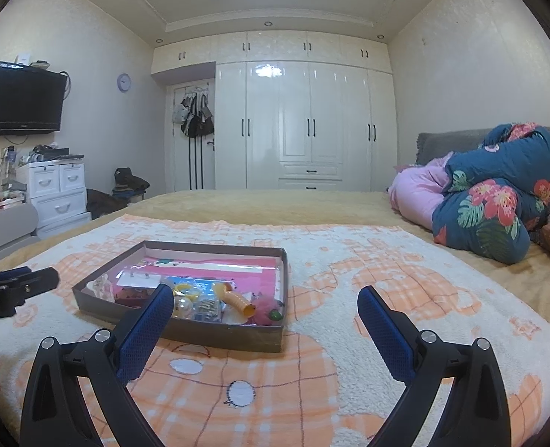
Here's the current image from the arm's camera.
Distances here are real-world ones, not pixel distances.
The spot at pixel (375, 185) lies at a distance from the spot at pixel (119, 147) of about 318.3 centimeters.
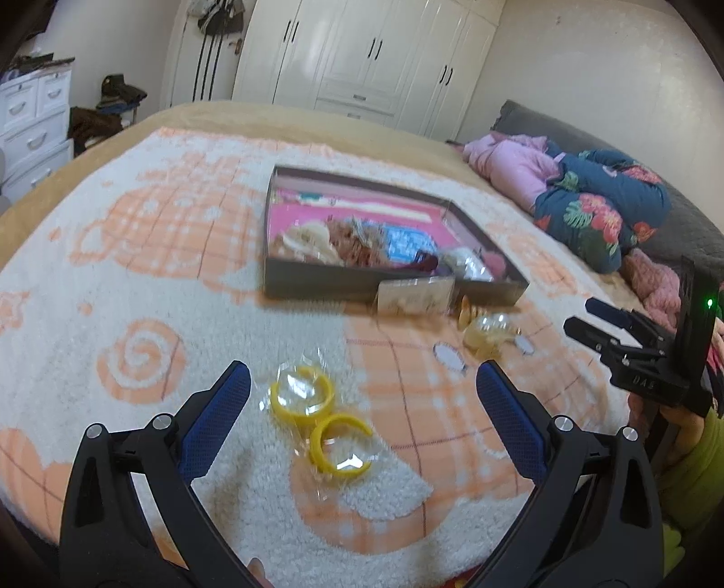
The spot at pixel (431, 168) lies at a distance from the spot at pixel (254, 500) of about 93.0 centimeters.
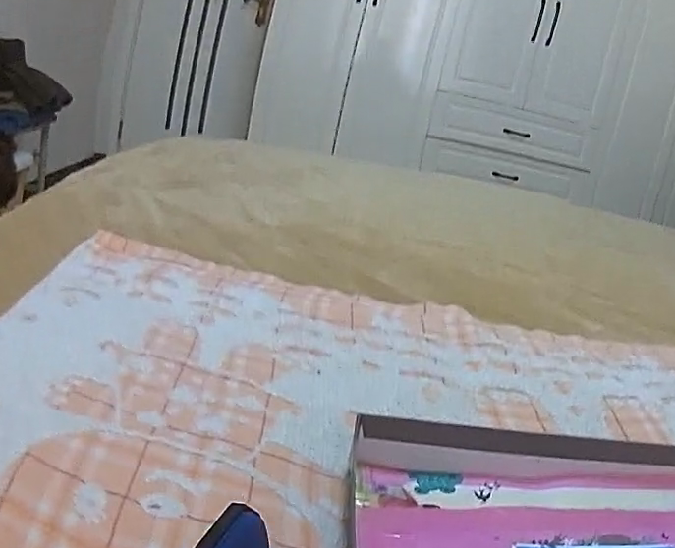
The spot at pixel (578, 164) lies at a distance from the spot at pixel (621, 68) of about 52.2 centimeters.
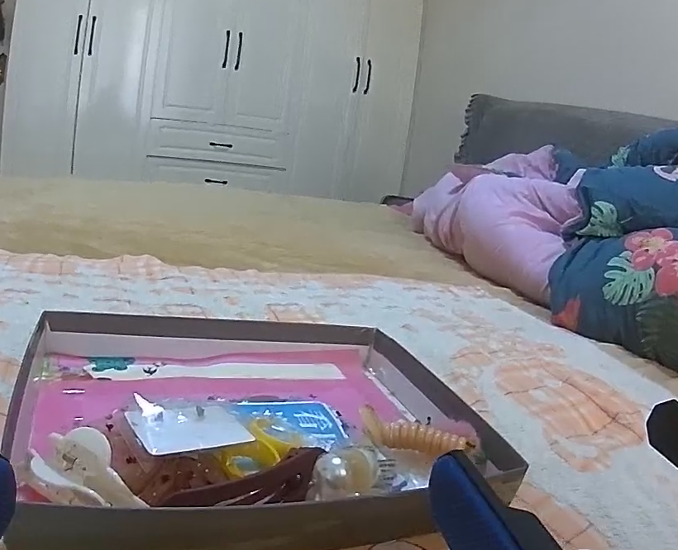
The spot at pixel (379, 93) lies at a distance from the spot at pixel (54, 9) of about 193.1 centimeters.
